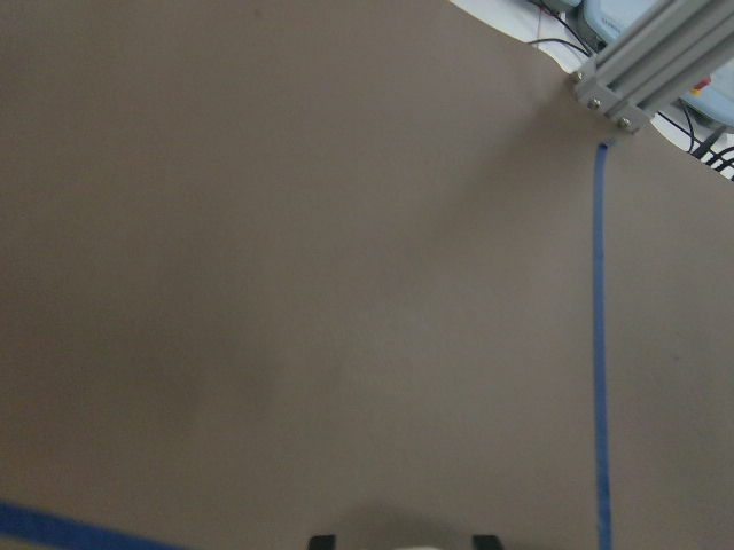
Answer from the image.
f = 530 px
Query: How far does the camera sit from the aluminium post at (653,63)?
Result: It's about 39.2 cm away.
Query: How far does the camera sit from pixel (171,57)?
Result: It's about 29.2 cm away.
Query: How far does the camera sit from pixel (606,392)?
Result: It's about 33.8 cm away.
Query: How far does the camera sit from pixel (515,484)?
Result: It's about 28.5 cm away.
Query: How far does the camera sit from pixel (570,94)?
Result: It's about 43.9 cm away.
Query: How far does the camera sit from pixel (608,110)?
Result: It's about 43.6 cm away.
